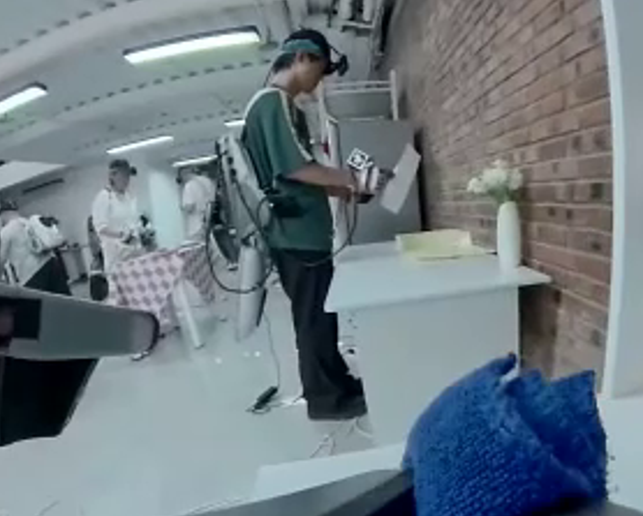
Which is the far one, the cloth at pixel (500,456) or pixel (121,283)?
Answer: pixel (121,283)
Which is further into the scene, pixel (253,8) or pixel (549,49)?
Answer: pixel (253,8)
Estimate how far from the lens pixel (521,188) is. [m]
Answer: 0.95
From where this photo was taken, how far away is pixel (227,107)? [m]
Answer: 4.53
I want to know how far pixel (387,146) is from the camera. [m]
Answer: 2.24
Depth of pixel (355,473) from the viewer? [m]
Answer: 0.27
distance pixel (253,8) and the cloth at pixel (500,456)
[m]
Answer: 3.68
